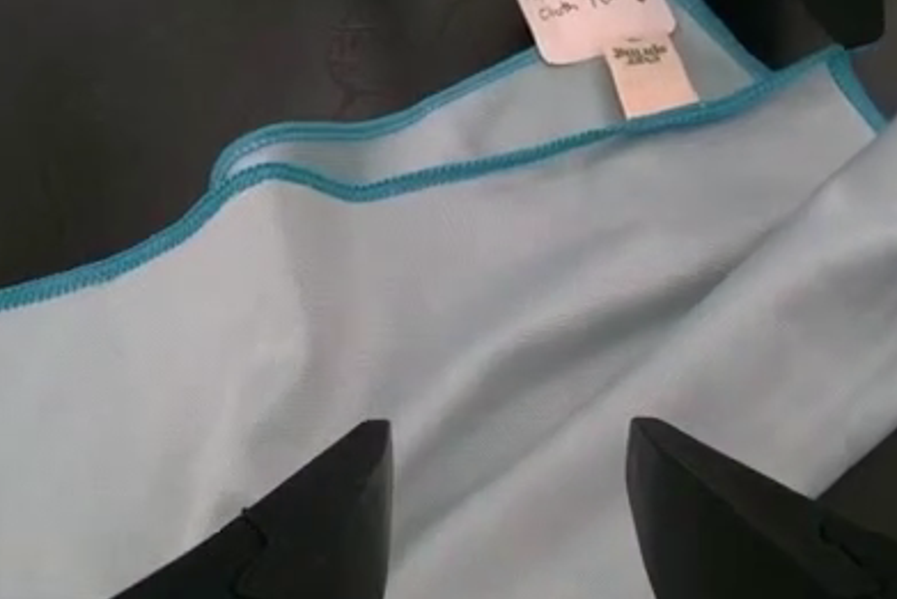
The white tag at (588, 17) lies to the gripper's right.
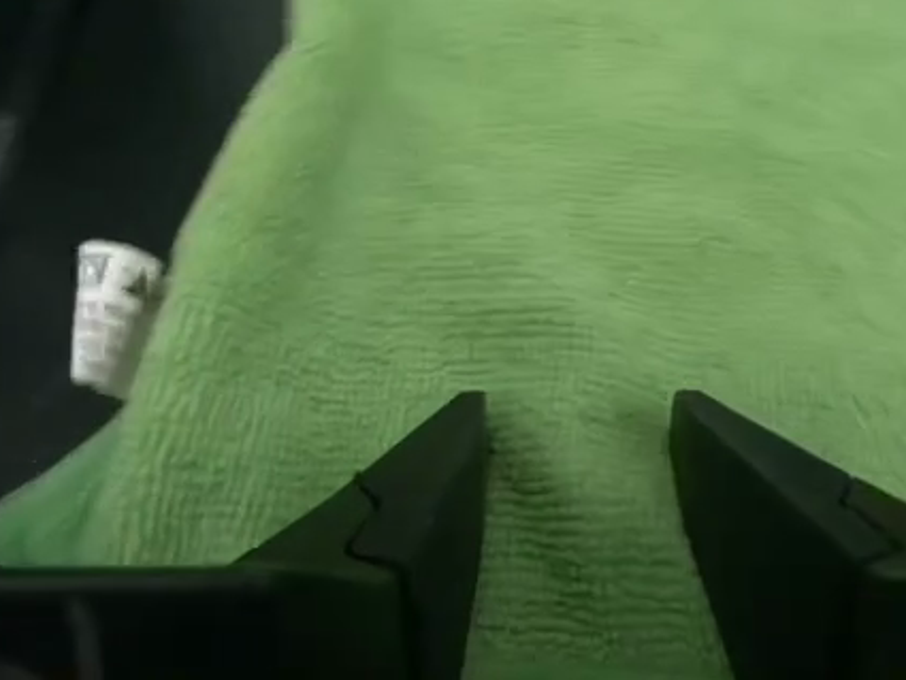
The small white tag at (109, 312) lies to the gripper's left.
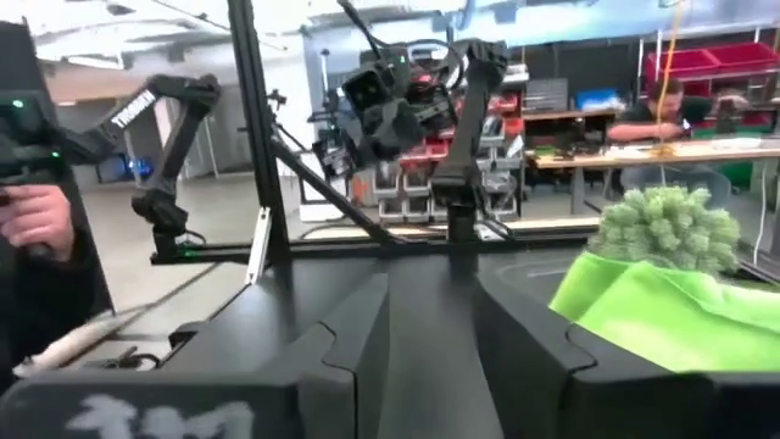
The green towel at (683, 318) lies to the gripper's right.
